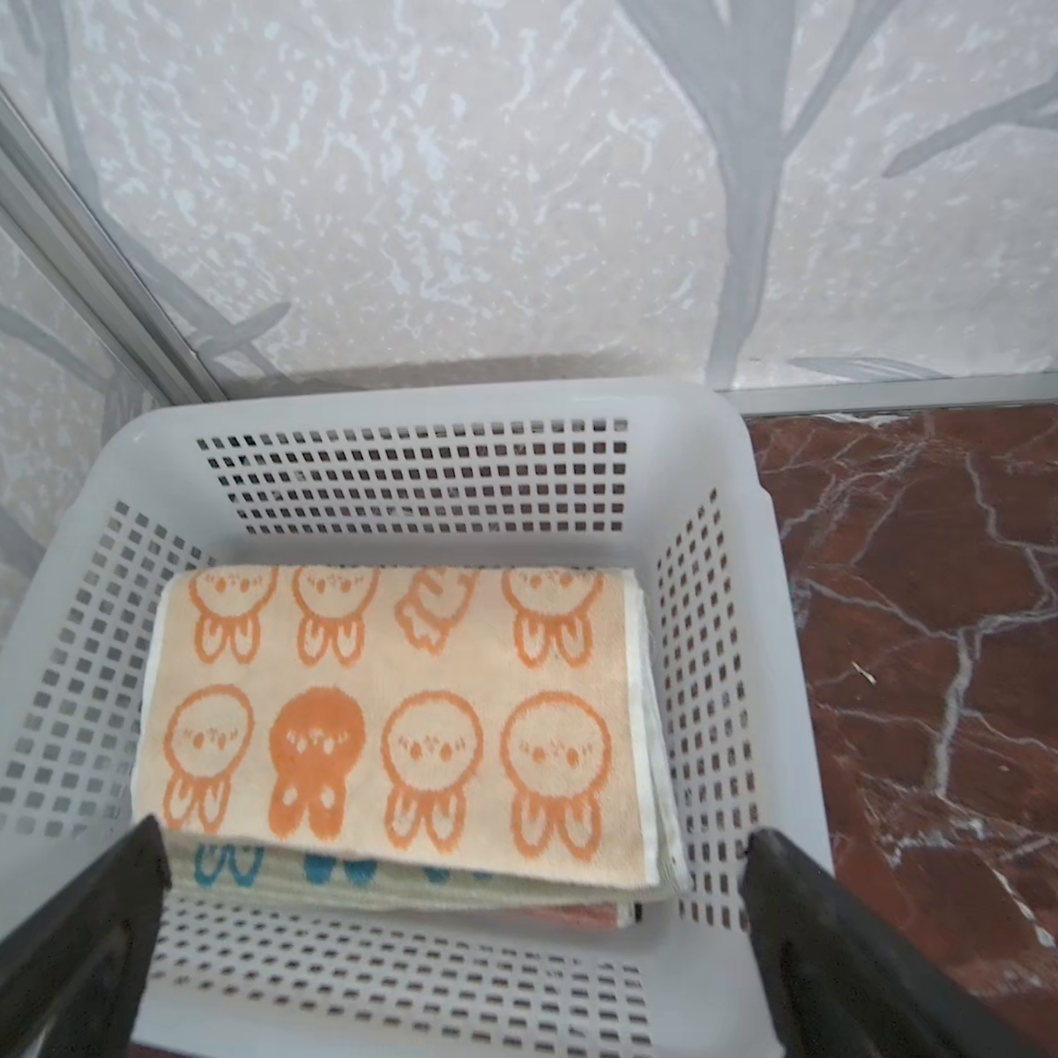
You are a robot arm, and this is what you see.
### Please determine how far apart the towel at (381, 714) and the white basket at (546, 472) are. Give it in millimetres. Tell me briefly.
Approximately 149 millimetres.

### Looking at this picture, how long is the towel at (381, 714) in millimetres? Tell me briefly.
262 millimetres, roughly.

